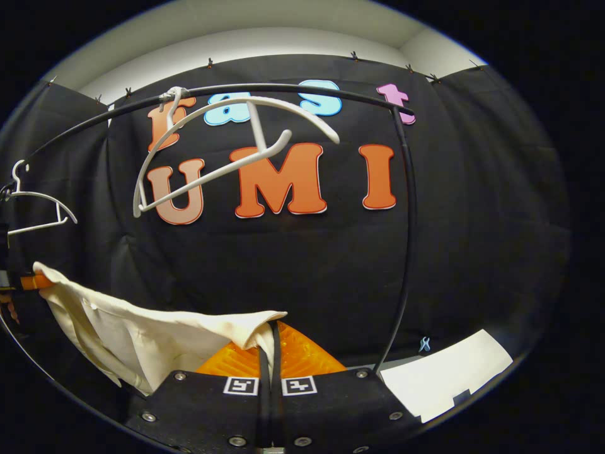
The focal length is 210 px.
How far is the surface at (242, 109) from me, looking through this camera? Roughly 69.7 centimetres.
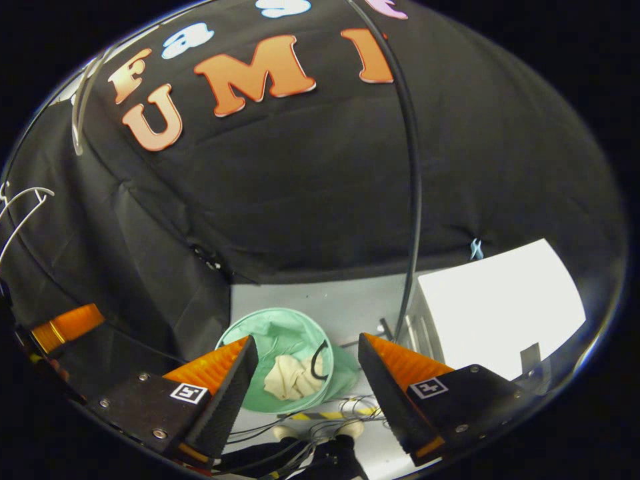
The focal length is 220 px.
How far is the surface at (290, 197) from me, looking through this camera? Roughly 87.0 centimetres.
